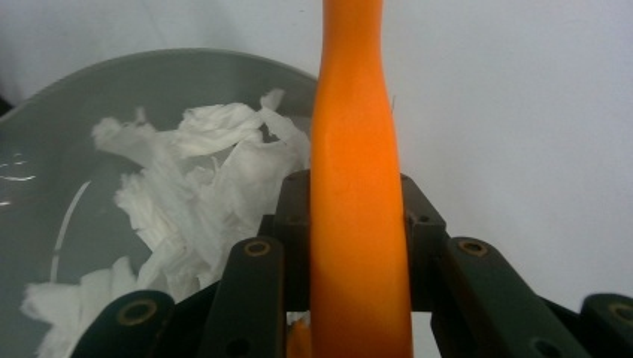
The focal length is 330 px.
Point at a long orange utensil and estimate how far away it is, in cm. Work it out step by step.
Position in the image: (354, 170)
Edge pixels: (310, 179), (400, 178)
Apparent size = sqrt((400 - 310)^2 + (179 - 178)^2) = 90 px
Actual size ≈ 2.3 cm
Distance from the camera = focal length * actual size / apparent size = 330 * 2.3 / 90 = 8.4 cm
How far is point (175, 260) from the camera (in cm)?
14.1
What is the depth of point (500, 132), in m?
0.17
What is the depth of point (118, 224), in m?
0.16
